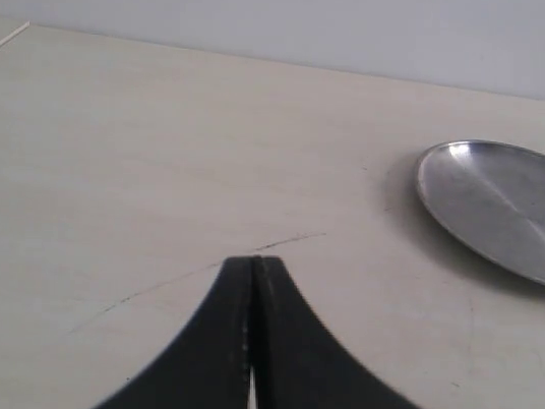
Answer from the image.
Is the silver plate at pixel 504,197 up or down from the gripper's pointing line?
down
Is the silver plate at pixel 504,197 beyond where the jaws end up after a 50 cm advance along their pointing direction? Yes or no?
no
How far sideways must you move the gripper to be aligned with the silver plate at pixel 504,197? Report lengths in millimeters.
237 mm right
